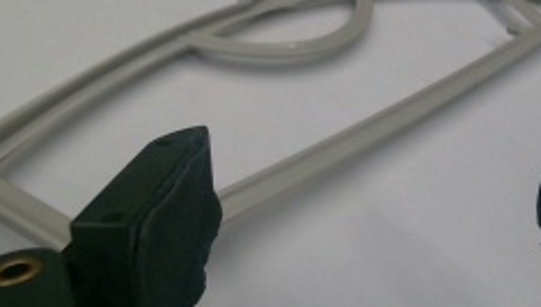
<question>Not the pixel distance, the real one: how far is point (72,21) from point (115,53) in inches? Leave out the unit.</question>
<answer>1</answer>
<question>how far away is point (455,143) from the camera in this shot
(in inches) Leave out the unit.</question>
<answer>9</answer>
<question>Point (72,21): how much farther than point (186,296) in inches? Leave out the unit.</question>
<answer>6</answer>
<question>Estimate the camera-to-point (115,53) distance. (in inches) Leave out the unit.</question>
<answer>9</answer>
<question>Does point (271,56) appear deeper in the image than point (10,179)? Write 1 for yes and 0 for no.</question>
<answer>1</answer>
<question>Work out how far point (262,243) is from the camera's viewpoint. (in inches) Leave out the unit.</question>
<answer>7</answer>
